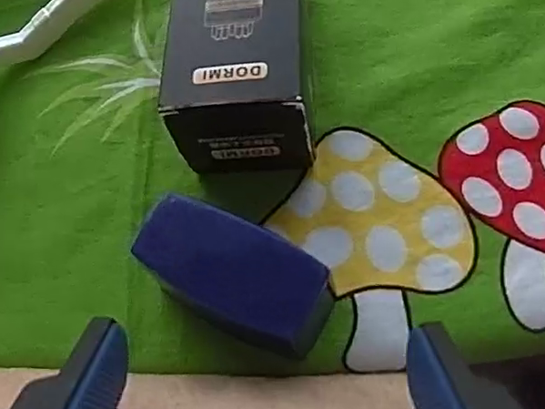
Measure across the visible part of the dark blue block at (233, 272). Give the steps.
Actual size ≈ 2.7 cm
Opposite edges: (208, 321), (259, 226)
Size in the image = sqrt((259 - 208)^2 + (321 - 226)^2) = 108 px
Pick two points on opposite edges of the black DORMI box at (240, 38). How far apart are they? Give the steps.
Actual size ≈ 3.8 cm
Opposite edges: (167, 42), (303, 35)
Size in the image = sqrt((303 - 167)^2 + (42 - 35)^2) = 136 px
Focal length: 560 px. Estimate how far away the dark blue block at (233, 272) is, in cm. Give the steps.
Depth = focal length * actual size / size in the image = 560 * 2.7 / 108 = 14.0 cm
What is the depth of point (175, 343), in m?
0.155
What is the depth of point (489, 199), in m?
0.159
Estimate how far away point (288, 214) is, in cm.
16.7
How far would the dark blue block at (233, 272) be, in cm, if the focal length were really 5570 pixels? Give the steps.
Depth = focal length * actual size / size in the image = 5570 * 2.7 / 108 = 139.3 cm
